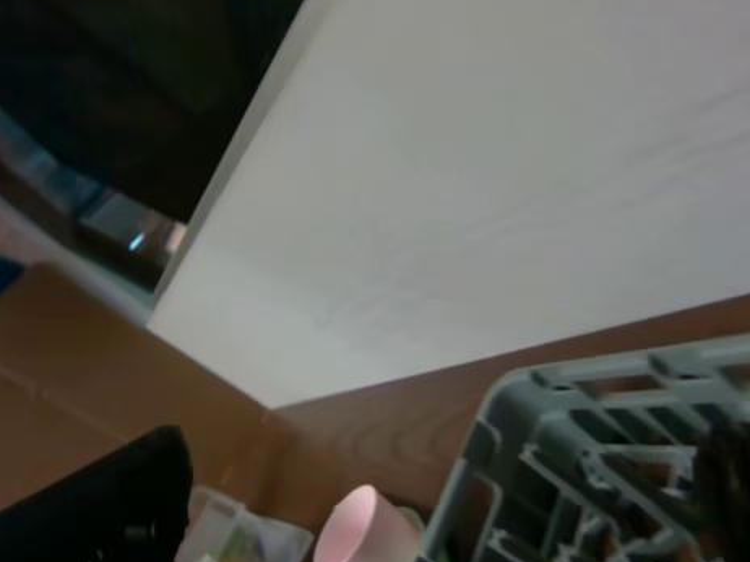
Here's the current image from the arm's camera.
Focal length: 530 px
Along the gripper's pointing direction, the pink cup lies ahead of the fingertips by 21.5 cm.
Relative to the jaws, the side-to-side position of the pink cup is 5.3 cm left.
Seen from the wrist camera, the pink cup sits off the gripper axis vertically, at 28.6 cm down.
